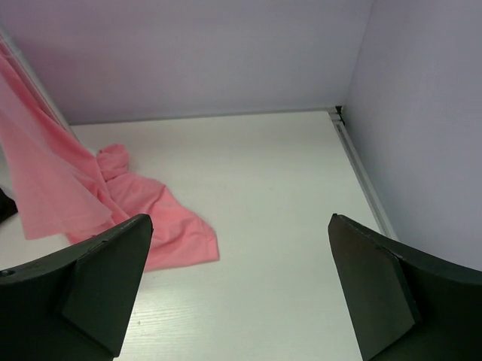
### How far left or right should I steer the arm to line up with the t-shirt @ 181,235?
left 10.2cm

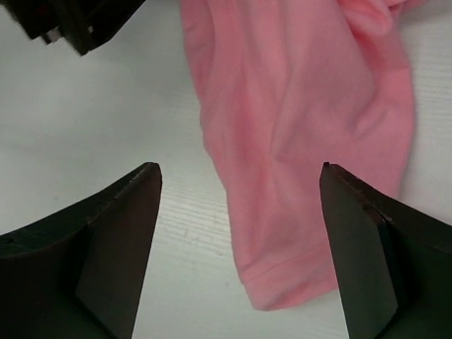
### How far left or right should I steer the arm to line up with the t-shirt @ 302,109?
right 3.9cm

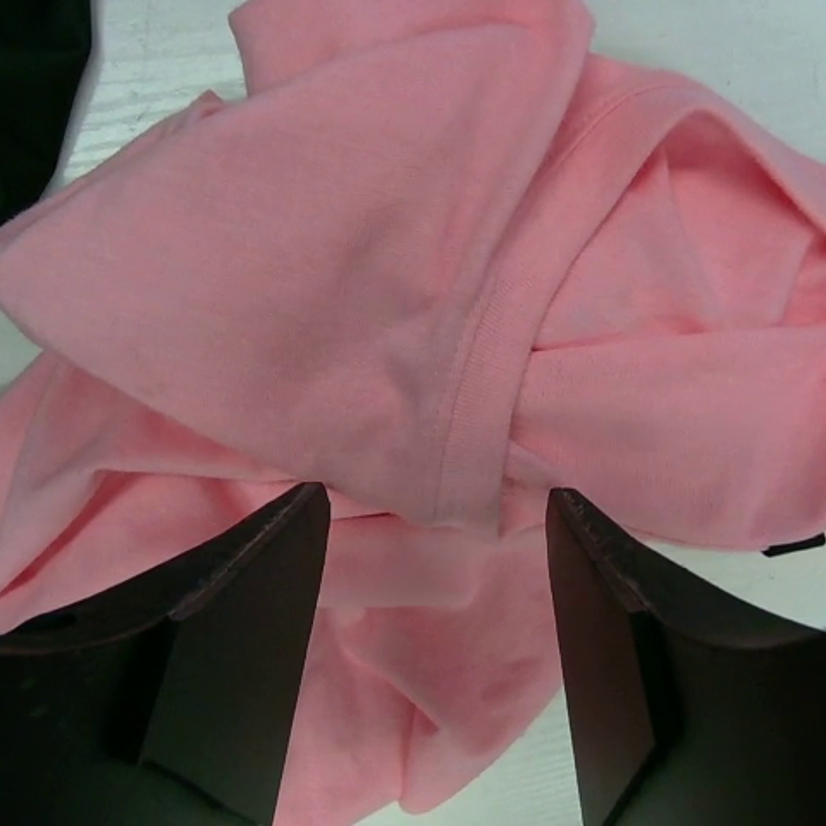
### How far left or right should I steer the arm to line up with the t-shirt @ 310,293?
left 2.5cm

